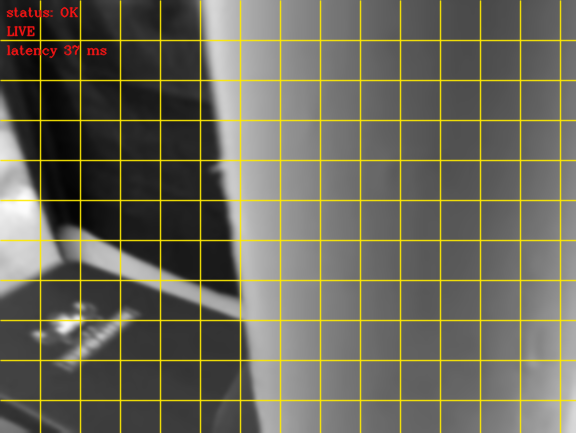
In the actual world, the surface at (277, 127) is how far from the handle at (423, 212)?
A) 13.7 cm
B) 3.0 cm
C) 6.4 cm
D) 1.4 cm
B) 3.0 cm
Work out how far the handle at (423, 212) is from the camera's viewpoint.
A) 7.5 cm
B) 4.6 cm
A) 7.5 cm
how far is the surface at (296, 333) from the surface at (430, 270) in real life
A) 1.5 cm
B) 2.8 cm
B) 2.8 cm
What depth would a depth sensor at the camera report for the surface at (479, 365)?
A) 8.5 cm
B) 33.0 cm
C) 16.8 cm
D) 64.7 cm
A) 8.5 cm
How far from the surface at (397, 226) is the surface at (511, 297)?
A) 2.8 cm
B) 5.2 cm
A) 2.8 cm
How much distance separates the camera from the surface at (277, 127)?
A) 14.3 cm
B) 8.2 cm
B) 8.2 cm
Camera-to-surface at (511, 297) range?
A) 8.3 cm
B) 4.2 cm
A) 8.3 cm
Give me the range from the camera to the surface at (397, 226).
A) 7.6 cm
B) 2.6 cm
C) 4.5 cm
A) 7.6 cm
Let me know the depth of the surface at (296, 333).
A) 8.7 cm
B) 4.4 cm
A) 8.7 cm
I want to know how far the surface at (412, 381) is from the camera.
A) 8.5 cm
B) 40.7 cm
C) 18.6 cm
A) 8.5 cm
